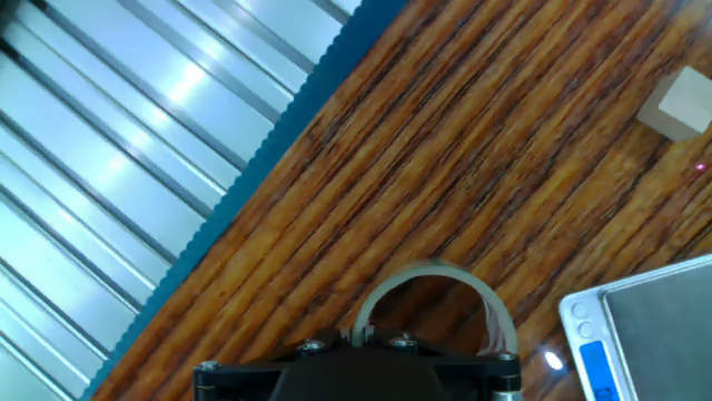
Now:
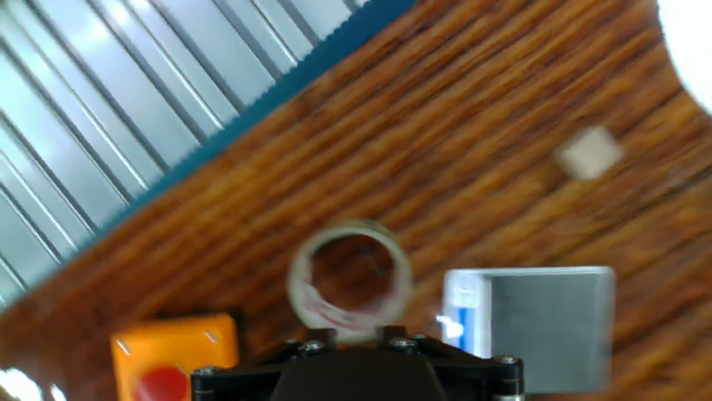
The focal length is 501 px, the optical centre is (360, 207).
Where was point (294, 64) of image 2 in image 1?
[291, 99]
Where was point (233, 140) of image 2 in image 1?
[242, 205]
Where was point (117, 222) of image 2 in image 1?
[129, 338]
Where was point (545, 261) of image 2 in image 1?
[672, 256]
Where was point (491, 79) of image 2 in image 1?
[529, 52]
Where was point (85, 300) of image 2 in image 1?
out of view
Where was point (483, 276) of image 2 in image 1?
[597, 295]
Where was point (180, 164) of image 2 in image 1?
[187, 249]
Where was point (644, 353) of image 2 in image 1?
out of view
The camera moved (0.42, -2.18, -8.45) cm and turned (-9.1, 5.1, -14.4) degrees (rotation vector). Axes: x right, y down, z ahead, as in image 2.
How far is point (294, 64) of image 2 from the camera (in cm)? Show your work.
Same point in image 1: (291, 99)
Lens distortion: small
With the camera's turn undone = (291, 99) rotated by (9.1, -5.1, 14.4) degrees = (282, -10)
Parallax in y = -10 - 64 = -74 px
Pixels from centre = -10 - 207 = -217 px
Depth = (focal length × move down - pixels from centre × move ahead) / parallax = (501 × (-2.18) - (-217) × (-8.45)) / (-74) = (-1092.18 - 1833.65) / (-74) = -2925.83 / (-74) = 39.5 cm
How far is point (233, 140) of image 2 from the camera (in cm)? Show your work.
Same point in image 1: (242, 205)
Lens distortion: small
With the camera's turn undone = (242, 205) rotated by (9.1, -5.1, 14.4) degrees = (206, 88)
Parallax in y = 88 - 140 = -52 px
Pixels from centre = 88 - 207 = -119 px
Depth = (focal length × move down - pixels from centre × move ahead) / parallax = (501 × (-2.18) - (-119) × (-8.45)) / (-52) = (-1092.18 - 1005.55) / (-52) = -2097.73 / (-52) = 40.3 cm
